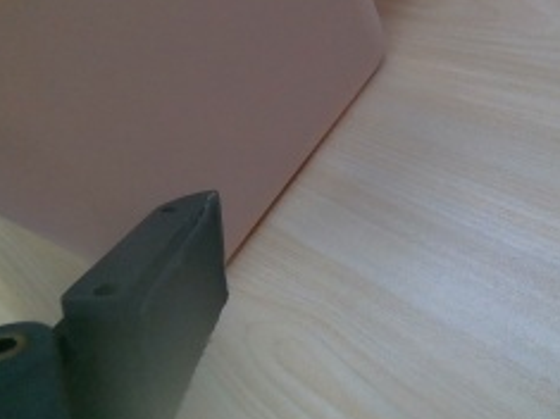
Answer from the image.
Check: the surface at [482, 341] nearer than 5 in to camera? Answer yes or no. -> No
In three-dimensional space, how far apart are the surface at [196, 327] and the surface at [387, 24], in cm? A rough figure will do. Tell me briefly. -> distance from the surface at [196, 327] to the surface at [387, 24] is roughly 19 cm
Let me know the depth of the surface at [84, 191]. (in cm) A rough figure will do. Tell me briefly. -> The distance from the camera to the surface at [84, 191] is 16 cm.
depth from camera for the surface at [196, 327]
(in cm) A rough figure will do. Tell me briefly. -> The range from the camera to the surface at [196, 327] is 9 cm.
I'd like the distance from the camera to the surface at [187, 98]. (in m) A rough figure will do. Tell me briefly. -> The surface at [187, 98] has a depth from the camera of 0.17 m.
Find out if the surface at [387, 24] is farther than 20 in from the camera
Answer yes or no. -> No
